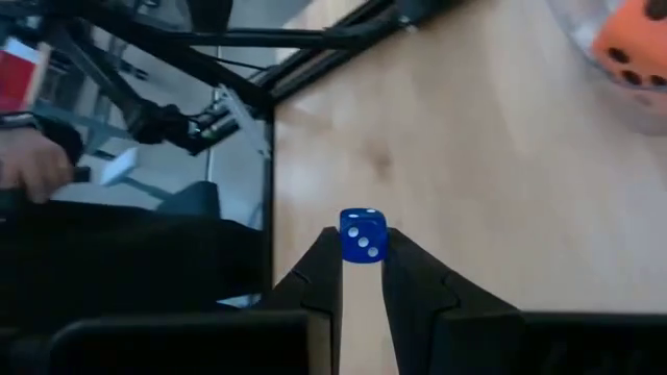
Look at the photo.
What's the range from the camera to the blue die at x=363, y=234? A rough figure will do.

The blue die at x=363, y=234 sits about 10 centimeters away.

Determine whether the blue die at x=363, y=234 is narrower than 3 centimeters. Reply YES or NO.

YES

